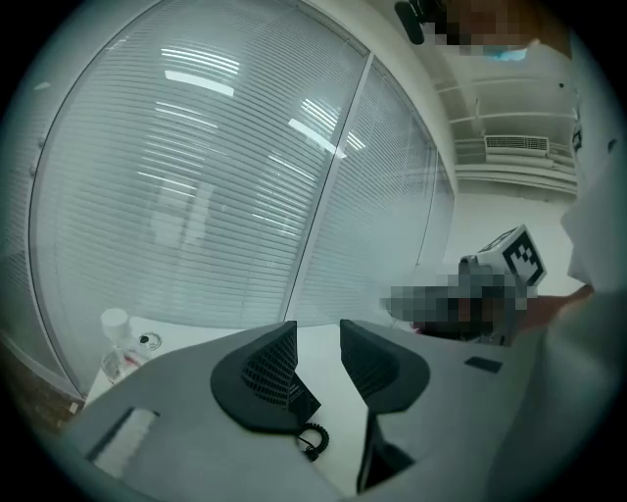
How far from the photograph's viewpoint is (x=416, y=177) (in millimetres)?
876

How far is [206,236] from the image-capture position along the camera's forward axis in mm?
359

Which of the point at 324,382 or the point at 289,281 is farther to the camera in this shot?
the point at 289,281

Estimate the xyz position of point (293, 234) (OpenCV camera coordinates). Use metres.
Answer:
(-0.074, -0.052, 0.505)

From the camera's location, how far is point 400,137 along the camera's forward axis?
28.11 inches

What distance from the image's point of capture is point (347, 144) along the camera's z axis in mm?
533

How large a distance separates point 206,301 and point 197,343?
131mm

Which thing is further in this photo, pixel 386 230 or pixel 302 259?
pixel 386 230

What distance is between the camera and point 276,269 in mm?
498

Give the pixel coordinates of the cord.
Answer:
[312, 442]

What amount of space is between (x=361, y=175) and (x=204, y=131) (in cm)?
60.2

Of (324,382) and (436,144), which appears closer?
(324,382)

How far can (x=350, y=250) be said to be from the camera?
659 mm

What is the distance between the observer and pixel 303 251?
1.642ft

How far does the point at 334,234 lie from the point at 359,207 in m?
0.180

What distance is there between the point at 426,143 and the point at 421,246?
2.939 feet

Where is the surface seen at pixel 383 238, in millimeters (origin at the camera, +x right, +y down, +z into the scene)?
(380, -62, 775)

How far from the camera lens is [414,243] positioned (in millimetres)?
1000
